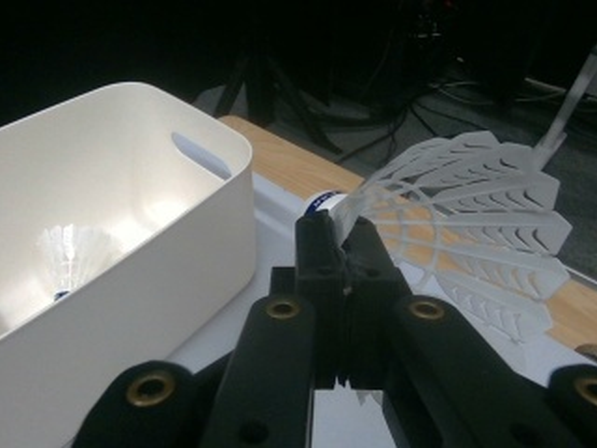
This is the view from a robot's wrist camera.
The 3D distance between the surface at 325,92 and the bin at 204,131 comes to 132.2 centimeters.
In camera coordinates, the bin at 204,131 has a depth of 33.7 centimeters.
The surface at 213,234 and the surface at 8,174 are 18.8 centimeters apart.
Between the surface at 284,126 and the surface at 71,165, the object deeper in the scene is the surface at 284,126.
